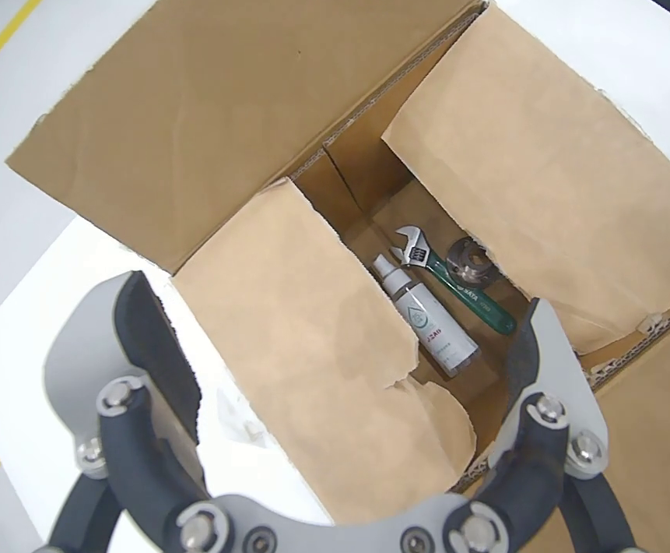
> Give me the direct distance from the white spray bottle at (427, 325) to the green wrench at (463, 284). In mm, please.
60 millimetres
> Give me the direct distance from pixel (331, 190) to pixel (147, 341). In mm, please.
266 millimetres
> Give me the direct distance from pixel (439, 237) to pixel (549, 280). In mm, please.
158 millimetres
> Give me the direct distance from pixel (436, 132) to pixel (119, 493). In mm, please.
288 millimetres
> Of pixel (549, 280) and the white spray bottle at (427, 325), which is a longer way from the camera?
the white spray bottle at (427, 325)
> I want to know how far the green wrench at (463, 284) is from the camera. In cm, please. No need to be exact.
37 centimetres
